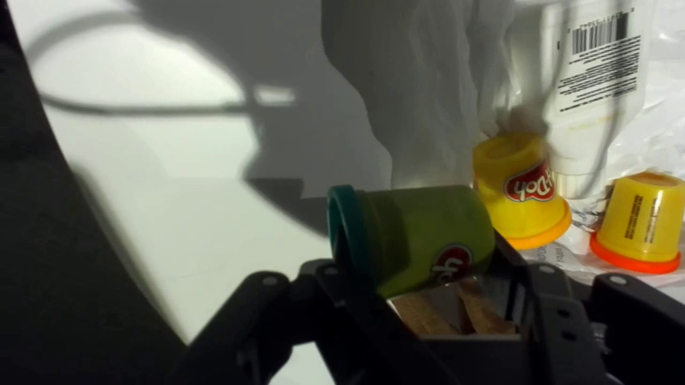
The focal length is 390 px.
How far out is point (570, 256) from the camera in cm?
25.3

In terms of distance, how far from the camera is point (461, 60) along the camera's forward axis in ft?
0.73

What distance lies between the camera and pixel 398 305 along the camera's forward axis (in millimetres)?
257

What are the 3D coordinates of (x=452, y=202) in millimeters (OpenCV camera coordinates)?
(39, 3, 143)

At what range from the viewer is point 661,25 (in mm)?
211

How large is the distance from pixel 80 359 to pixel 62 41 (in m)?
0.22

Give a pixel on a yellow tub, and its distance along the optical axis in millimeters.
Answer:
(639,224), 241 millimeters

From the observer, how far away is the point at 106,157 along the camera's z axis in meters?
0.21

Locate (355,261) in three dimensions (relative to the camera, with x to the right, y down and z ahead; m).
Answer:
(0.003, 0.022, 0.127)

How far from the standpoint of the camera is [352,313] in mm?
94

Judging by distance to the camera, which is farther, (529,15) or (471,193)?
(529,15)

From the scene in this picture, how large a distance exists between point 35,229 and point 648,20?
0.34m

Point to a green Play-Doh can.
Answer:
(428, 226)

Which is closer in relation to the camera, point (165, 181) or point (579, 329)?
point (579, 329)

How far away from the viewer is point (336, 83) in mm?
215

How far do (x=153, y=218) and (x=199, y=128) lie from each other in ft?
0.22

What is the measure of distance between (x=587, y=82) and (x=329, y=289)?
172 millimetres

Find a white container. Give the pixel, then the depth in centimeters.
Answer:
(599, 101), 20.2 centimeters

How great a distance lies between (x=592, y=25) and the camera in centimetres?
18.2

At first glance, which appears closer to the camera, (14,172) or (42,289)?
(14,172)

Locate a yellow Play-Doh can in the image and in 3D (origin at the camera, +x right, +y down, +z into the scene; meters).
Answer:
(514,198), at (0.094, 0.002, 0.218)
